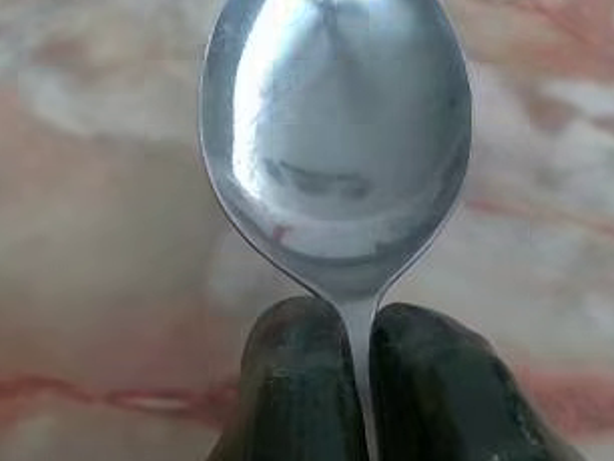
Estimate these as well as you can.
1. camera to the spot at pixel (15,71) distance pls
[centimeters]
19.4 cm
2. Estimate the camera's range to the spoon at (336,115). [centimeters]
12.8 cm
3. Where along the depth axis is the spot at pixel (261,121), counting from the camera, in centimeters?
12.7 cm
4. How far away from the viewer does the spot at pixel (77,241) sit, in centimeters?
15.4 cm
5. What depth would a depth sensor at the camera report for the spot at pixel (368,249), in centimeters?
12.9 cm
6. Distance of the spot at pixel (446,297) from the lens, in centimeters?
14.1 cm
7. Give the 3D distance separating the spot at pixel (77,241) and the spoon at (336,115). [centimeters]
5.8 cm
